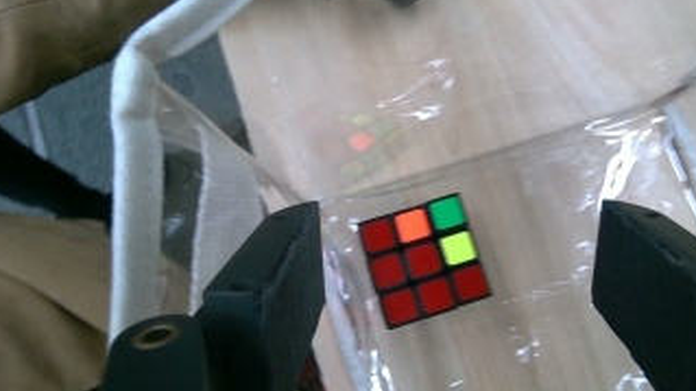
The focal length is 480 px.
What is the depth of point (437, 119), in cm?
30.7
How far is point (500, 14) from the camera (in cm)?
31.7
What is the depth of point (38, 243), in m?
0.304
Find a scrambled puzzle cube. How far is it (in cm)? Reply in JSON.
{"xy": [417, 241], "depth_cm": 24.3}
